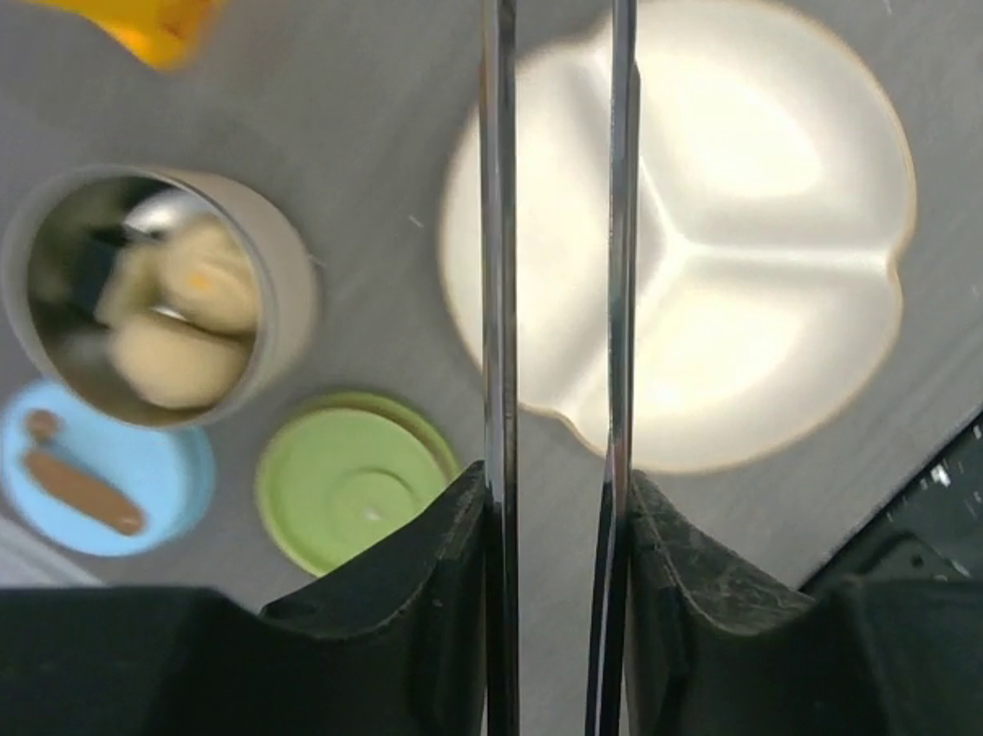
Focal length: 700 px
**Cutting the photo along a vertical line between the green lid at pixel (358, 463) and the blue lid at pixel (153, 463), which half, right or left, would the green lid at pixel (358, 463) end up in?**
Right.

**If the gripper were lined up over the green lid at pixel (358, 463) but meant to reach the brown handle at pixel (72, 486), which way should it shift in the image, left or right?**
Left.

**Which side of the image, right or left, is nearer to the brown handle?**
Left.

